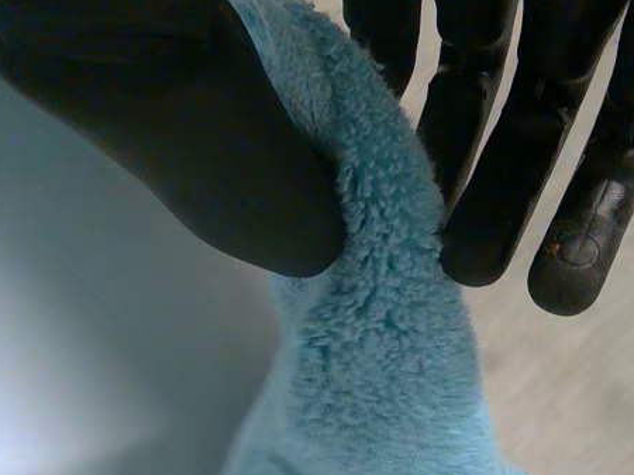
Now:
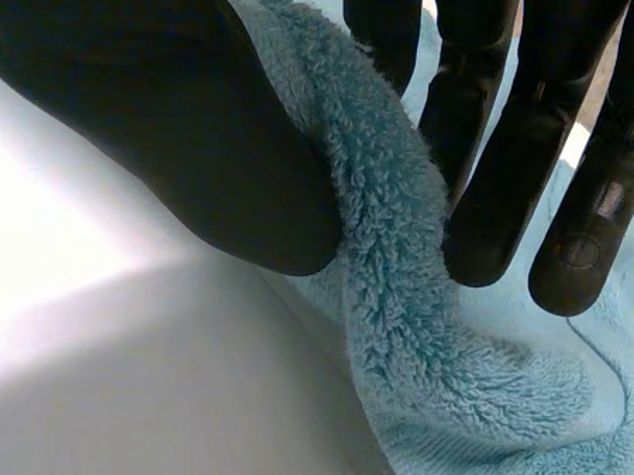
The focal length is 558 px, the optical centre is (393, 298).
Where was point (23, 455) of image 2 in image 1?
out of view
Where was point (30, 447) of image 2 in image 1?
out of view
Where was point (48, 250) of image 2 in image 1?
out of view
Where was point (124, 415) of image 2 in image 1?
out of view
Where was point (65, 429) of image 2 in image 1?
out of view
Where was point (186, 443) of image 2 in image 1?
out of view
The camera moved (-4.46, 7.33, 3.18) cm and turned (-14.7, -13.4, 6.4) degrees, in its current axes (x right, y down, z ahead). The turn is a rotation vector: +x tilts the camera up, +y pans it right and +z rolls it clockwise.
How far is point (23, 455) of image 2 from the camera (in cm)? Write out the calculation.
Match in image 1: out of view, so can't triangulate
Estimated depth ~ 16.9 cm
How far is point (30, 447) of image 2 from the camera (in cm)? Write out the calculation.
Match in image 1: out of view, so can't triangulate
Estimated depth ~ 17.1 cm
